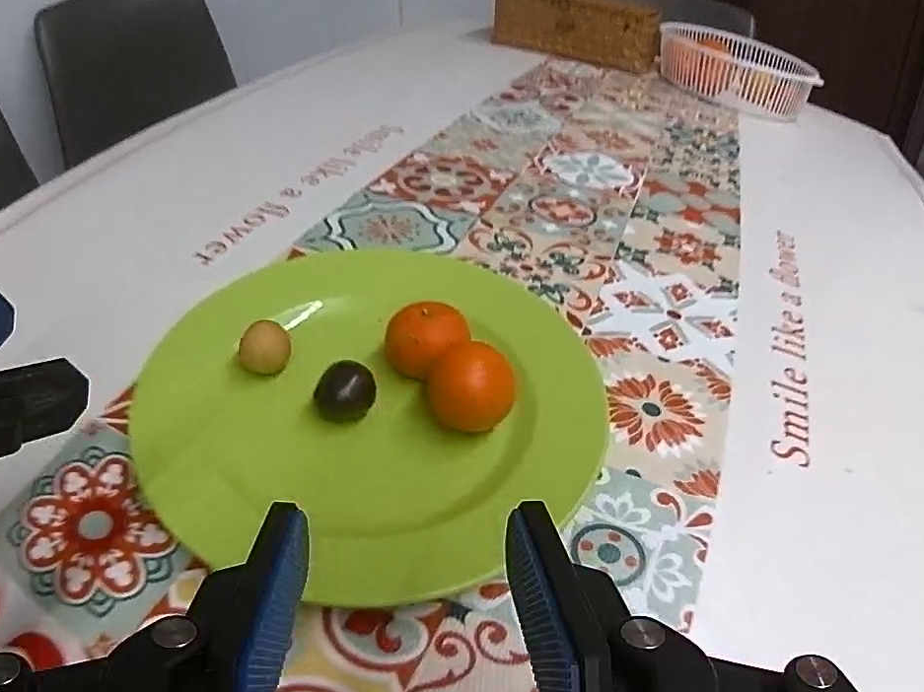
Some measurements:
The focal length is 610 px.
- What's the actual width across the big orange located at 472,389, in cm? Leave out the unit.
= 4.0
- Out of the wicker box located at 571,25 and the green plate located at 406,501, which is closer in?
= green plate
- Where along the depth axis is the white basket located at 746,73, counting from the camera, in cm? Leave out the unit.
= 67.8
